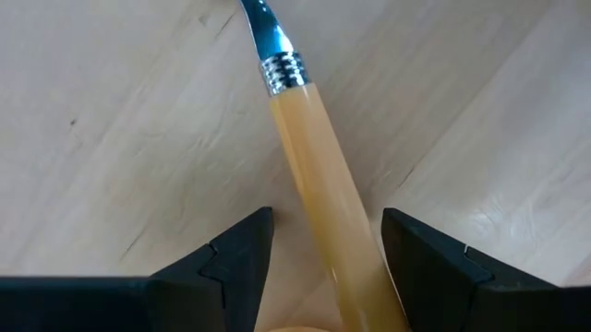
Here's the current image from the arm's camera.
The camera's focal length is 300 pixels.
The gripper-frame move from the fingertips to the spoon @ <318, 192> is 0 cm left, 2 cm up and 2 cm back.
